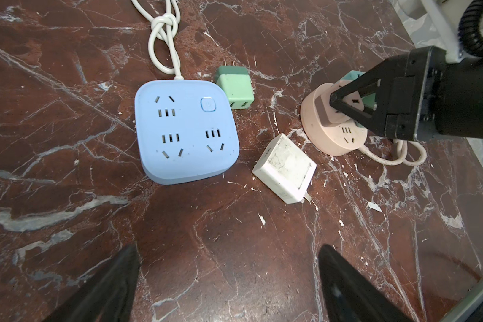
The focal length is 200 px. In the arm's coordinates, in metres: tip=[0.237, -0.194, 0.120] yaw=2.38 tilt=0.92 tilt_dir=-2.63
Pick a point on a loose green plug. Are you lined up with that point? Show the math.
Loose green plug: pixel (235, 91)
Spot straight below the gripper: (186, 247)
Offset right in the picture ~ 0.041 m
Offset up in the picture ~ 0.158 m
Picture right, in the arm's axes = (cos(yaw), sin(yaw)) = (cos(2.38), sin(2.38)) = (-0.724, 0.690)
Picture up, in the arm's axes = (-sin(yaw), cos(yaw)) = (-0.690, -0.724)
Move = offset right * picture right + offset up * picture up = 0.041 * (-0.724, 0.690) + 0.158 * (-0.690, -0.724) = (-0.139, -0.086) m
New position = tip + move = (0.237, -0.194) + (-0.139, -0.086) = (0.098, -0.280) m
Distance to move = sqrt((-0.139)**2 + (-0.086)**2) = 0.163 m
Lined up (within 0.02 m)? 0.163 >= 0.02, so no
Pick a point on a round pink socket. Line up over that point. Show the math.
Round pink socket: pixel (328, 143)
Spot straight below the gripper: (186, 247)
Offset right in the picture ~ 0.183 m
Offset up in the picture ~ 0.118 m
Picture right, in the arm's axes = (cos(yaw), sin(yaw)) = (cos(2.38), sin(2.38)) = (-0.724, 0.690)
Picture up, in the arm's axes = (-sin(yaw), cos(yaw)) = (-0.690, -0.724)
Move = offset right * picture right + offset up * picture up = 0.183 * (-0.724, 0.690) + 0.118 * (-0.690, -0.724) = (-0.214, 0.041) m
New position = tip + move = (0.237, -0.194) + (-0.214, 0.041) = (0.023, -0.153) m
Distance to move = sqrt((-0.214)**2 + 0.041**2) = 0.218 m
Already lined up (within 0.02 m)? 0.218 >= 0.02, so no
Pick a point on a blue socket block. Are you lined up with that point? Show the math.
Blue socket block: pixel (185, 129)
Spot straight below the gripper: (186, 247)
Offset right in the picture ~ -0.015 m
Offset up in the picture ~ 0.099 m
Picture right, in the arm's axes = (cos(yaw), sin(yaw)) = (cos(2.38), sin(2.38)) = (-0.724, 0.690)
Picture up, in the arm's axes = (-sin(yaw), cos(yaw)) = (-0.690, -0.724)
Move = offset right * picture right + offset up * picture up = -0.015 * (-0.724, 0.690) + 0.099 * (-0.690, -0.724) = (-0.057, -0.082) m
New position = tip + move = (0.237, -0.194) + (-0.057, -0.082) = (0.180, -0.276) m
Distance to move = sqrt((-0.057)**2 + (-0.082)**2) = 0.100 m
Lined up (within 0.02 m)? 0.100 >= 0.02, so no
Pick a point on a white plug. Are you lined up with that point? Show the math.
White plug: pixel (285, 171)
Spot straight below the gripper: (186, 247)
Offset right in the picture ~ 0.096 m
Offset up in the picture ~ 0.070 m
Picture right, in the arm's axes = (cos(yaw), sin(yaw)) = (cos(2.38), sin(2.38)) = (-0.724, 0.690)
Picture up, in the arm's axes = (-sin(yaw), cos(yaw)) = (-0.690, -0.724)
Move = offset right * picture right + offset up * picture up = 0.096 * (-0.724, 0.690) + 0.070 * (-0.690, -0.724) = (-0.118, 0.016) m
New position = tip + move = (0.237, -0.194) + (-0.118, 0.016) = (0.119, -0.178) m
Distance to move = sqrt((-0.118)**2 + 0.016**2) = 0.119 m
Lined up (within 0.02 m)? 0.119 >= 0.02, so no
